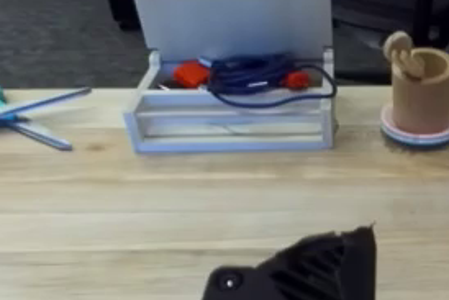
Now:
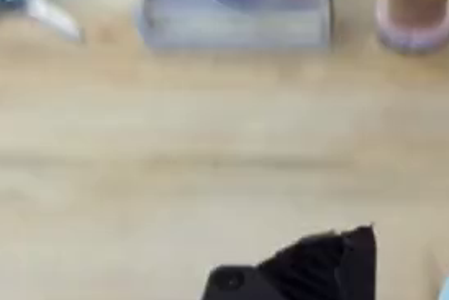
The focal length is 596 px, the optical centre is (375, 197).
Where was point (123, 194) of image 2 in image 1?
[83, 288]
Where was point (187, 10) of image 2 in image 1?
[182, 118]
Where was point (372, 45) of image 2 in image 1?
[379, 148]
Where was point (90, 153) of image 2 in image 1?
[54, 249]
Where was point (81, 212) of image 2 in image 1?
out of view
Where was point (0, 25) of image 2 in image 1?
out of view
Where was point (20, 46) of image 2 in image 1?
[2, 158]
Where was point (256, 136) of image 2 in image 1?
[247, 229]
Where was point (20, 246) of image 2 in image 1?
out of view
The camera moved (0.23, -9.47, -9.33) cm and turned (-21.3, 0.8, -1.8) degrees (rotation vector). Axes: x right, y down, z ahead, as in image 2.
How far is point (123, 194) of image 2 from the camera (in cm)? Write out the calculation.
Match in image 1: (83, 288)
Lens distortion: small
With the camera's turn undone = (83, 288) rotated by (21.3, -0.8, 1.8) degrees = (69, 54)
Shift in y = 54 - 194 = -140 px
Pixels from centre = 54 - 197 = -143 px
Depth = (focal length · move down - pixels from centre · move ahead) / shift = (596 · (-9.47) - (-143) · (-9.33)) / (-140) = (-5644.12 - 1334.19) / (-140) = -6978.31 / (-140) = 49.8 cm
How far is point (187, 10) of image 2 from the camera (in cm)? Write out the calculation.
Match in image 1: (182, 118)
Lens distortion: small
With the camera's turn undone = (182, 118) rotated by (21.3, -0.8, 1.8) degrees = (153, -140)
Shift in y = -140 - 10 = -150 px
Pixels from centre = -140 - 197 = -337 px
Depth = (focal length · move down - pixels from centre · move ahead) / shift = (596 · (-9.47) - (-337) · (-9.33)) / (-150) = (-5644.12 - 3144.21) / (-150) = -8788.33 / (-150) = 58.6 cm
